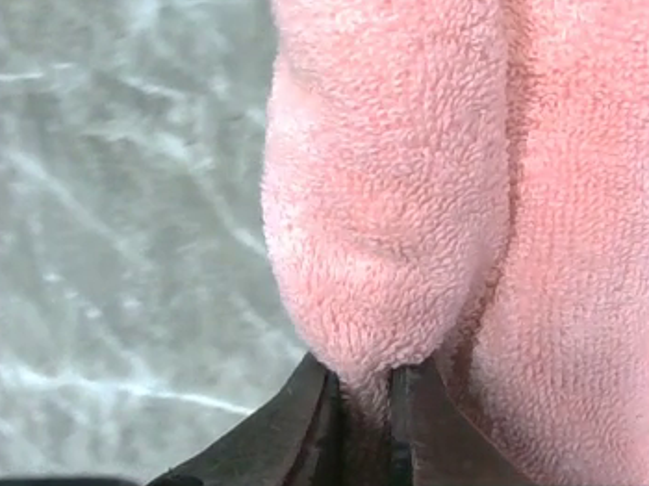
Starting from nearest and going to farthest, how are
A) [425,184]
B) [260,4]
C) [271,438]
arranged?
[271,438] < [425,184] < [260,4]

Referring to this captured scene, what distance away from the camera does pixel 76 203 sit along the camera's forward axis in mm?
209

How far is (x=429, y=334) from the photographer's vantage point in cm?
12.0

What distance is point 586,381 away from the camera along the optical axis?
136 millimetres

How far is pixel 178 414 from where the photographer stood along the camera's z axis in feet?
0.691

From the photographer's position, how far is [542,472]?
5.40 inches

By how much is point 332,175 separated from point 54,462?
16.9 cm

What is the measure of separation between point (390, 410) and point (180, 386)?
0.116m

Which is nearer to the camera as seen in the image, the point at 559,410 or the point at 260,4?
the point at 559,410

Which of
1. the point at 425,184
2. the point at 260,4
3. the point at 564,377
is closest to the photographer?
the point at 425,184

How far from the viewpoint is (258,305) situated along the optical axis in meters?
0.190

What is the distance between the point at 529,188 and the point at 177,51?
9.8 cm

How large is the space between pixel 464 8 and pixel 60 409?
18.0 cm

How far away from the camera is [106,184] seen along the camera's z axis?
7.98 inches

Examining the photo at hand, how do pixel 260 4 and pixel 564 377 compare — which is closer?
pixel 564 377

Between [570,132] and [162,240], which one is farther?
[162,240]

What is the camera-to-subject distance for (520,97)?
0.129 meters

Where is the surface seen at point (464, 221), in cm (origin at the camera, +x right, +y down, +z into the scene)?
(2.3, -0.3, 11.7)

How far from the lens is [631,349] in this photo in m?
0.137

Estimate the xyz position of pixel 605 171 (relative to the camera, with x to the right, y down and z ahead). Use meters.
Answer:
(0.051, -0.013, 0.129)

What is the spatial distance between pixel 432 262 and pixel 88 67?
122 millimetres

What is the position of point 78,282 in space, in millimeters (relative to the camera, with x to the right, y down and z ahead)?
(-70, 12, 215)

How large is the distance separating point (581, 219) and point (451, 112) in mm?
36
